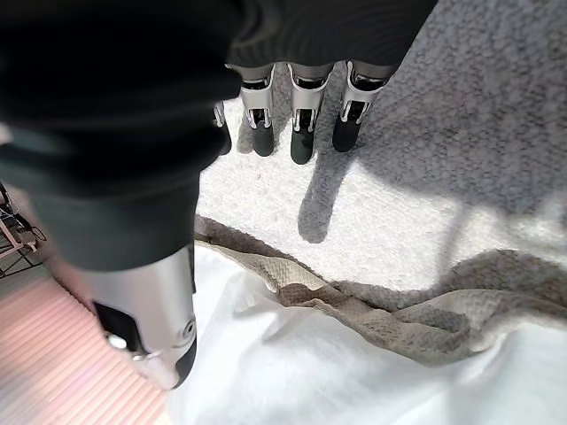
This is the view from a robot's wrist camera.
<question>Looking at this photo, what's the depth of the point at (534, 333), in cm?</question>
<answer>Somewhere near 11.6cm.</answer>
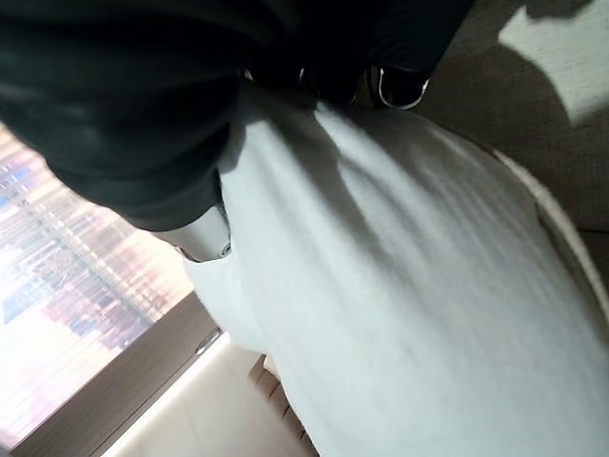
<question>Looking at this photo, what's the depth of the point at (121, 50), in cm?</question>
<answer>Somewhere near 8.7cm.</answer>
